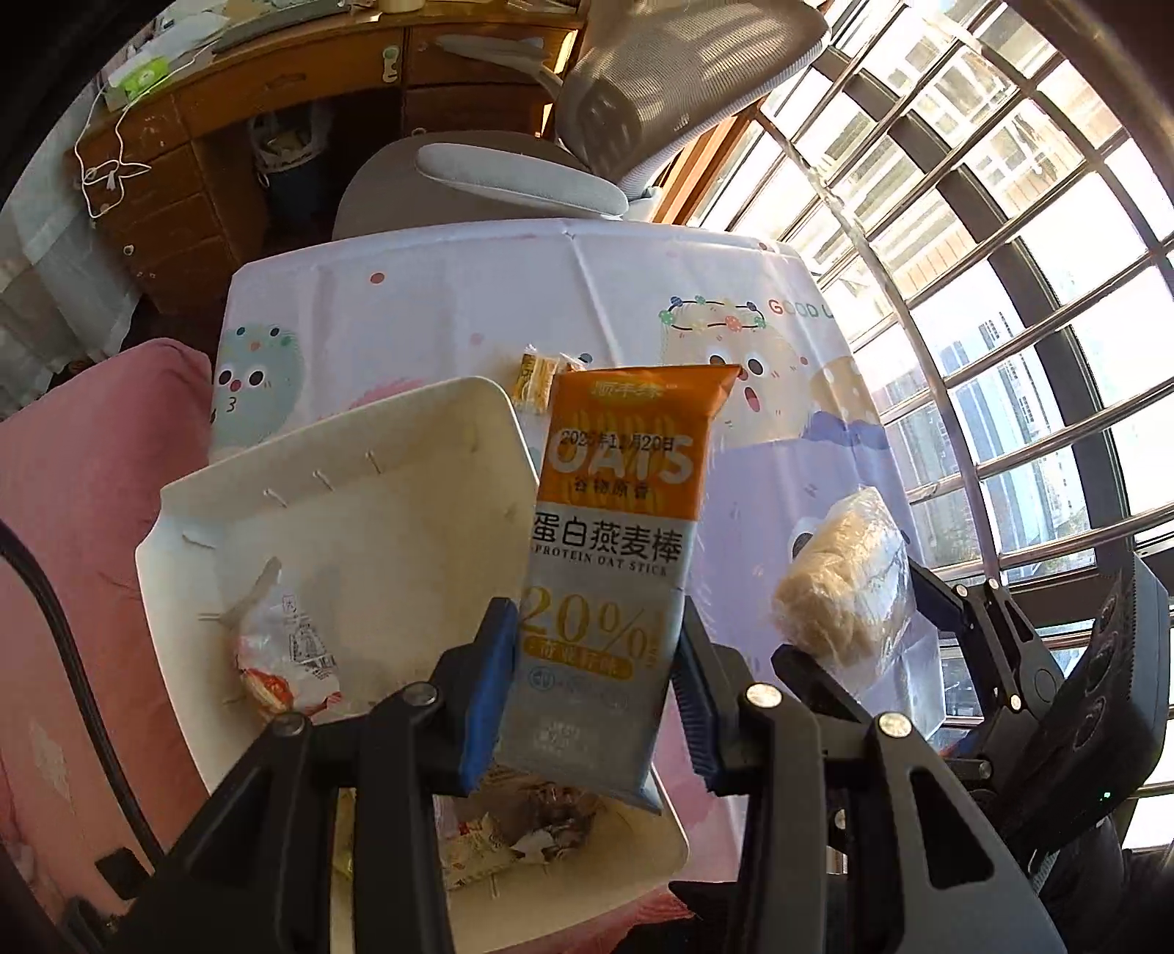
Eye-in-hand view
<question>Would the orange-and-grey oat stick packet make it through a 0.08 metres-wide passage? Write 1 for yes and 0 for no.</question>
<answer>1</answer>
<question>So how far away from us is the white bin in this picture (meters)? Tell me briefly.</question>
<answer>Looks like 0.261 metres.</answer>
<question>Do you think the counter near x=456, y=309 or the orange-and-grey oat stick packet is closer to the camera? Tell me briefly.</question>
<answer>The orange-and-grey oat stick packet.</answer>
